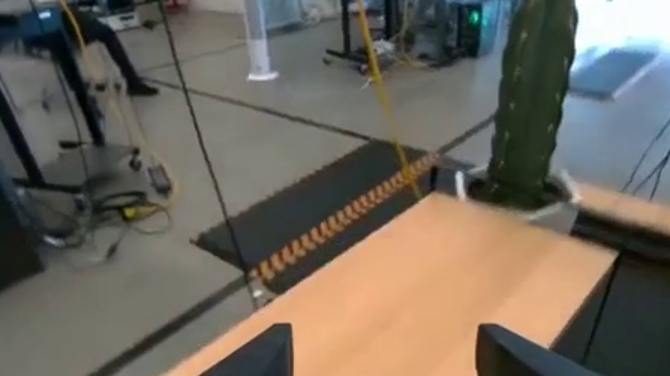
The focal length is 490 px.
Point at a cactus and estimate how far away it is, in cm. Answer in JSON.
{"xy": [540, 48], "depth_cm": 46.0}
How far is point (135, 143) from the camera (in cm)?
312.3
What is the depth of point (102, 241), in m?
2.403
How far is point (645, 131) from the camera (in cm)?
307.6
